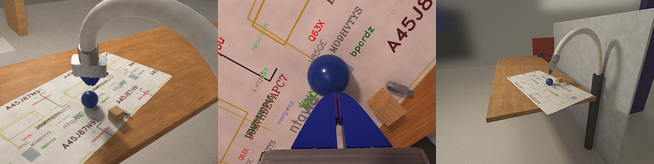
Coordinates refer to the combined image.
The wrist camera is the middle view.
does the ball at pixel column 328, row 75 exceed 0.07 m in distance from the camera yes
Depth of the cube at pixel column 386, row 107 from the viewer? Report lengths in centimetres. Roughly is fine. 21
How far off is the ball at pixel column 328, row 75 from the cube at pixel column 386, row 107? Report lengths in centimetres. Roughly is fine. 10
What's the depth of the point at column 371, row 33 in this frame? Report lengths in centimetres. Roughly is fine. 21
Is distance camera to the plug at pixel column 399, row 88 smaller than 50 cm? yes
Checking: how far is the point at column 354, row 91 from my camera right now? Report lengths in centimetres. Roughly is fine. 24
